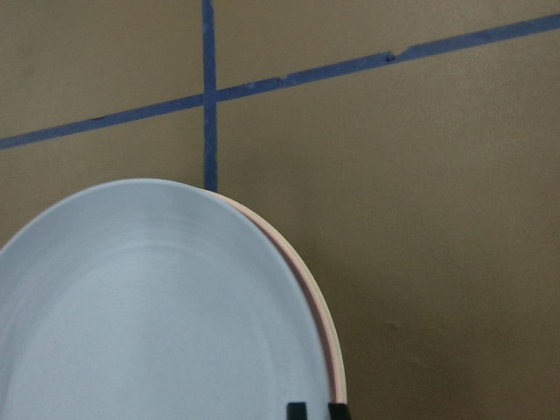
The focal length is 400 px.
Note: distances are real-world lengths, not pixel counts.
As the crow flies, point <105, 339> to point <23, 254> is 70mm.
Looking through the camera, point <15, 352> is about 236mm away.
Point <375, 15> lies at a distance from point <15, 352> of about 310mm.
In terms of distance to the camera, between point <355, 94> and point <105, 339> the larger belongs to point <355, 94>.
From the lens, point <115, 192> is about 230mm away.
